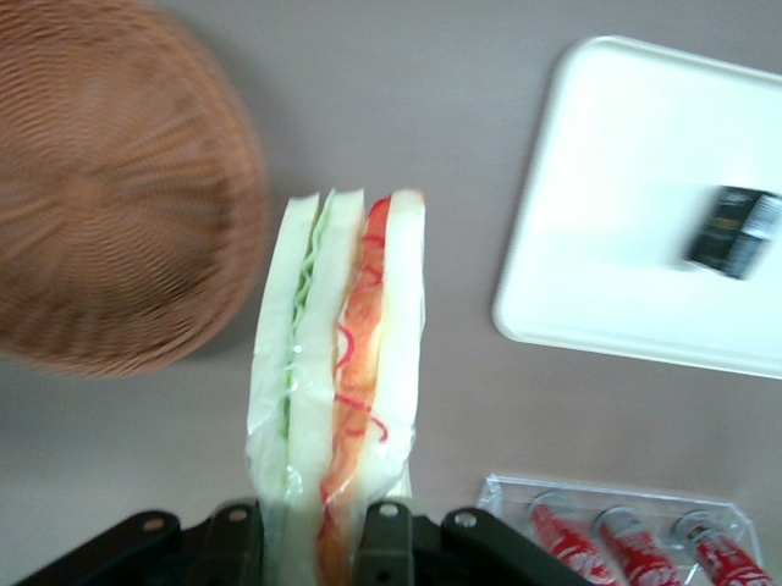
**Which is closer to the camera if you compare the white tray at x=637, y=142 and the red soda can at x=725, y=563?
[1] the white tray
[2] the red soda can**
[1]

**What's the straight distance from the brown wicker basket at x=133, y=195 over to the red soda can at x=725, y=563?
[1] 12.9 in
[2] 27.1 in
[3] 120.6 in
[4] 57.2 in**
[2]

